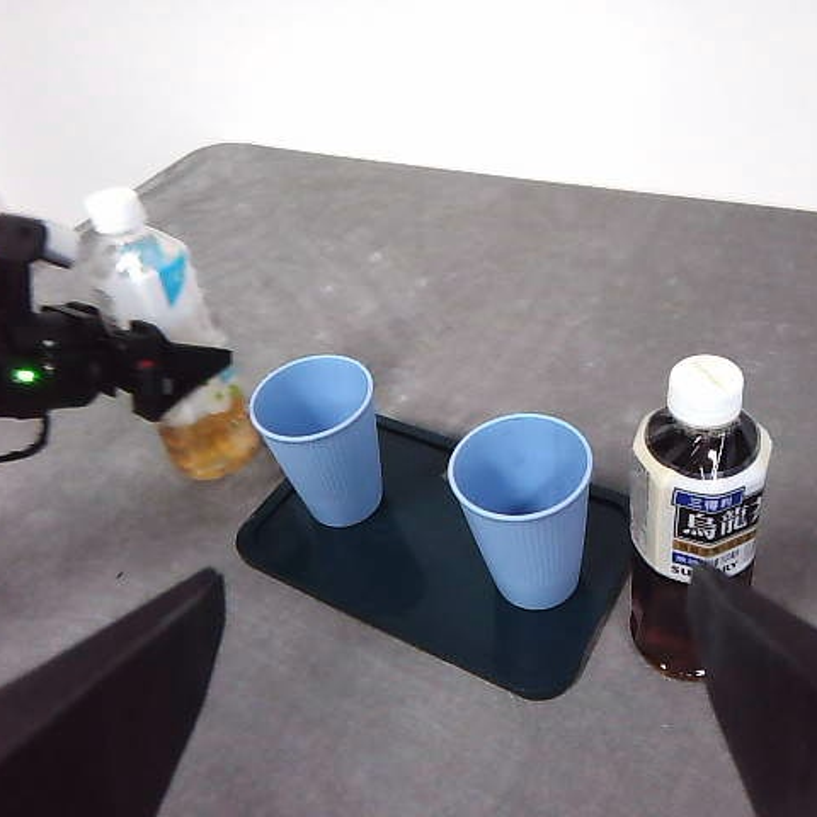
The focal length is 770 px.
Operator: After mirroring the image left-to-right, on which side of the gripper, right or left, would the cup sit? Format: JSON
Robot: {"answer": "left"}
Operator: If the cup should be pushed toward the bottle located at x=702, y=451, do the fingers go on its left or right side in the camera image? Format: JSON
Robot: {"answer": "left"}
